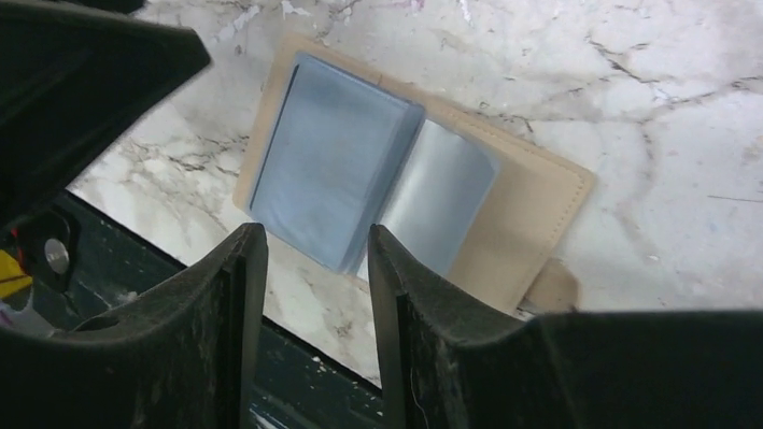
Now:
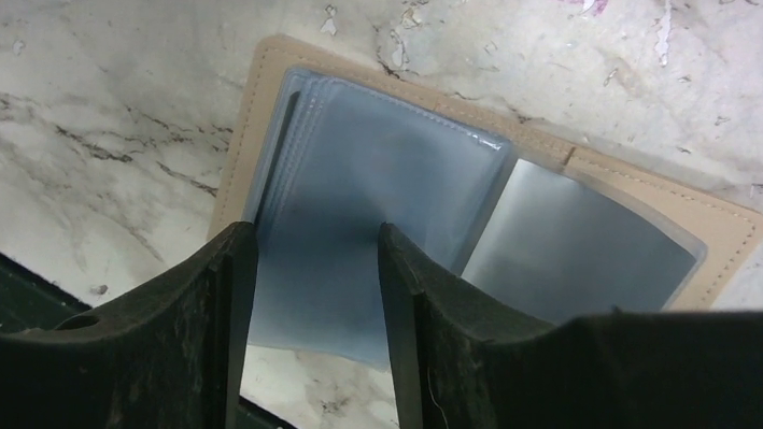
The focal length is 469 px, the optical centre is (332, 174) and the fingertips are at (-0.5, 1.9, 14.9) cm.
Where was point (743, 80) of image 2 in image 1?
[528, 21]
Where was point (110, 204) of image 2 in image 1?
[198, 199]
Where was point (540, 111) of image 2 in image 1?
[409, 78]
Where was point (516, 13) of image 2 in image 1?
[376, 24]
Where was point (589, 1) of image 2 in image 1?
[414, 3]
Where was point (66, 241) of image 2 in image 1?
[180, 228]
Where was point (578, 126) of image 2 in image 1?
[435, 81]
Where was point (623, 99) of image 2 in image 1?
[456, 55]
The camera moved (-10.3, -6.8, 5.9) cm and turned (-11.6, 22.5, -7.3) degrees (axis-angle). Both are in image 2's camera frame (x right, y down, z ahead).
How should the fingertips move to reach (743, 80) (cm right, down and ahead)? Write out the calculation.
In image 1: (528, 21)
Lens distortion: small
With the camera's turn undone = (528, 21) rotated by (11.6, -22.5, 7.3) degrees = (364, -59)
Parallax in x = 364 - 743 = -379 px
Pixels from centre = 364 - 332 = 32 px
Depth = (focal length * move right - pixels from centre * move ahead) / parallax = (469 * (-10.3) - 32 * 5.9) / (-379) = (-4830.7 - 188.8) / (-379) = -5019.5 / (-379) = 13.2 cm
Right of the camera: about 11.8 cm
Down from the camera: about -2.7 cm
From the fingertips = (right, down, depth) - fingertips = (11.8, -2.7, 13.2) - (-0.5, 1.9, 14.9) = (12.3, -4.6, -1.7) cm
Between the fingers? no
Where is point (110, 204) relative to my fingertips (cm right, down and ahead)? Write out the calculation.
In image 1: (198, 199)
Lens distortion: small
With the camera's turn undone = (198, 199) rotated by (11.6, -22.5, 7.3) degrees = (-41, 62)
Parallax in x = -41 - 110 = -151 px
Pixels from centre = -41 - 332 = -373 px
Depth = (focal length * move right - pixels from centre * move ahead) / parallax = (469 * (-10.3) - (-373) * 5.9) / (-151) = (-4830.7 - (-2200.7)) / (-151) = -2630 / (-151) = 17.4 cm
Right of the camera = (x - centre x) * depth / focal length = (110 - 332) * 17.4 / 469 = -8.2 cm
Down from the camera = (y - centre y) * depth / focal length = (204 - 174) * 17.4 / 469 = 1.1 cm
From the fingertips = (right, down, depth) - fingertips = (-8.2, 1.1, 17.4) - (-0.5, 1.9, 14.9) = (-7.7, -0.8, 2.5) cm
Between the fingers? no
